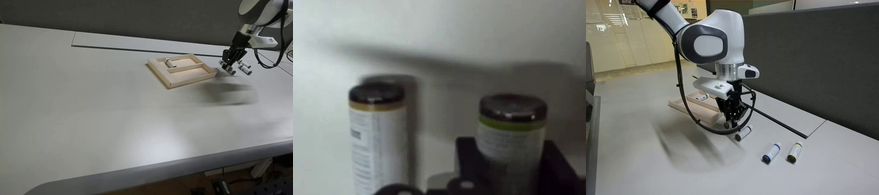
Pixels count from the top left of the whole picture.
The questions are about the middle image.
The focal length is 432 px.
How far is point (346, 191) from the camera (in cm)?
21.1
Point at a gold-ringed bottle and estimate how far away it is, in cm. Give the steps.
Location: (379, 149)
Edges: (351, 142), (408, 138)
Span in pixels = √((408 − 351)² + (142 − 138)²) = 57 px
Physical span ≈ 2.4 cm
Distance = focal length × physical span / span in pixels = 432 × 2.4 / 57 = 18.2 cm
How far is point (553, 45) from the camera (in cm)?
18.6
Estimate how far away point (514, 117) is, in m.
0.150
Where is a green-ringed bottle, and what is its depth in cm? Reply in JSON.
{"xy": [512, 131], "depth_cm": 15.1}
